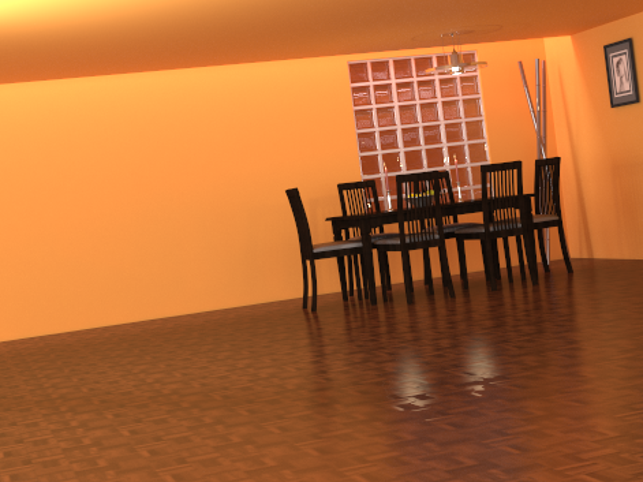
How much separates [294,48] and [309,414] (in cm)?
424

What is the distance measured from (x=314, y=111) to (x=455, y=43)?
3.80 feet

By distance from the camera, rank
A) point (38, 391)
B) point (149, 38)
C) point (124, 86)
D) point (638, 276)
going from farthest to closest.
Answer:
point (124, 86) → point (638, 276) → point (149, 38) → point (38, 391)

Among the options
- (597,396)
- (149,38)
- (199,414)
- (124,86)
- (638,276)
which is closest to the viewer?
(597,396)

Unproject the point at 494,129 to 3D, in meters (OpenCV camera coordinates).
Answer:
(1.36, -0.88, 9.46)

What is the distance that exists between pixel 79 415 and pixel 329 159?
467 cm

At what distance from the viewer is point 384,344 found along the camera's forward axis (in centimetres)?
569

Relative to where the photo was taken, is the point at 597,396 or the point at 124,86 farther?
the point at 124,86

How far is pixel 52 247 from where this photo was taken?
846 cm

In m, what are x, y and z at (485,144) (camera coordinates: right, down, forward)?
(1.28, -0.76, 9.46)

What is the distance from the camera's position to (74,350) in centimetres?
718

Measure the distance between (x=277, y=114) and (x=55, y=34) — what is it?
2.96 meters

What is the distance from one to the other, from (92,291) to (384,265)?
2.07 metres

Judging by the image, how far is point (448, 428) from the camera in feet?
11.8

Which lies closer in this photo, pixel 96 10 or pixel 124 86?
pixel 96 10

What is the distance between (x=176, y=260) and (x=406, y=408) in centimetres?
492

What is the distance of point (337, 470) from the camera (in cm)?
323

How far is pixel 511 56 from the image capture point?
31.2 feet

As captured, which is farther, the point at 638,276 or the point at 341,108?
the point at 341,108

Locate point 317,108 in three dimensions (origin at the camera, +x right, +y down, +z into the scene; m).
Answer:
(-0.03, -0.99, 9.03)

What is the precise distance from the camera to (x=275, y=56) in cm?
825

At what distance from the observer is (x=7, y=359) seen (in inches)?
280

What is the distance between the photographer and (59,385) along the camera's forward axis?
5.66 metres
